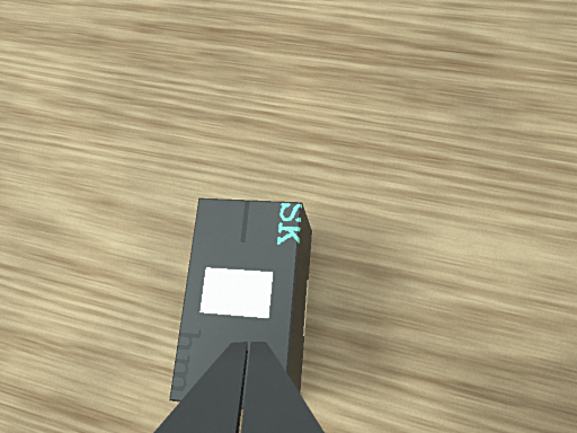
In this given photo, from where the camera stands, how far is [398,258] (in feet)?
0.670

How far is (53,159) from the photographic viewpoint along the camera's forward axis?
0.803 feet

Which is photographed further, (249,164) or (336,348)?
(249,164)

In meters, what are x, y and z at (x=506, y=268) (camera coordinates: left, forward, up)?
(-0.100, 0.197, -0.024)

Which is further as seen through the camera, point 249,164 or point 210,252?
point 249,164

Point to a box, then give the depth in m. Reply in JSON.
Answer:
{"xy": [243, 286], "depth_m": 0.160}

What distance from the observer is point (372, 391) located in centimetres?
19.0

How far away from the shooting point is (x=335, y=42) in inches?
9.47

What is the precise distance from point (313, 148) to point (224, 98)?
59mm

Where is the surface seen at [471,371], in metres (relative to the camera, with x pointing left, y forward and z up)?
(-0.080, 0.187, -0.068)

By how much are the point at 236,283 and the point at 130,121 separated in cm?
13.5

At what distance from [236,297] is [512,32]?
0.200 metres

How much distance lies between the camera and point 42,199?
0.239 meters

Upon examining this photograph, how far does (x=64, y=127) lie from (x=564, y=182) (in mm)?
267

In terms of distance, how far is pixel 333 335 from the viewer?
0.199 m

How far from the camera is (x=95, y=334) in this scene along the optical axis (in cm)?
21.4

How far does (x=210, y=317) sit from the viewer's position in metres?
0.159

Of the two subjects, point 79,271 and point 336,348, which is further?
point 79,271
